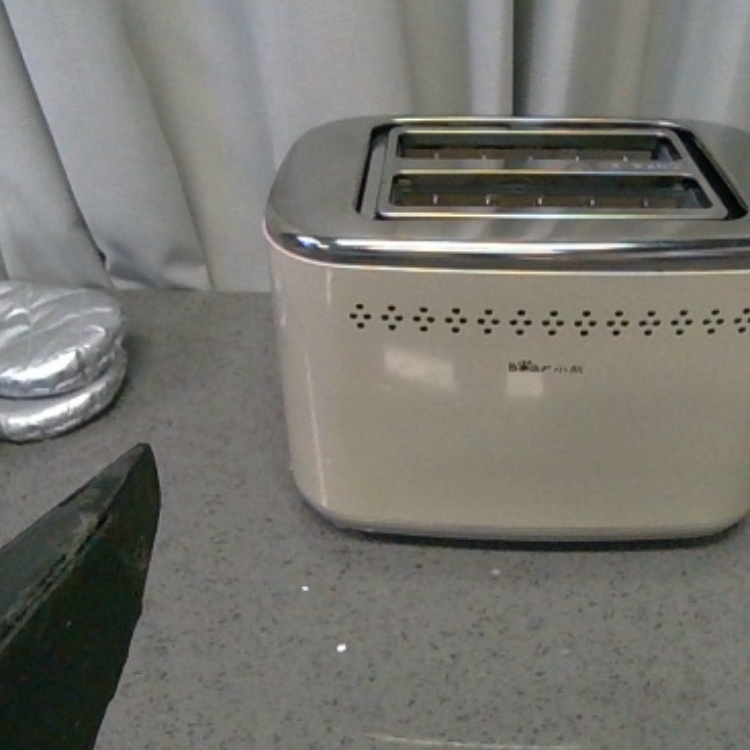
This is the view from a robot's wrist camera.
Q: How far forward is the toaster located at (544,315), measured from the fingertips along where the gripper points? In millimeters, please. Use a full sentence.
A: The toaster located at (544,315) lies ahead of the gripper tips, along the gripper axis, by 203 mm.
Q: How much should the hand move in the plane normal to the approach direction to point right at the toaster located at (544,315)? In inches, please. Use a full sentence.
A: In gripper coordinates, pointing the fingers straight at the toaster located at (544,315) calls for a shift of 1.8 in to the right and 4.2 in down.
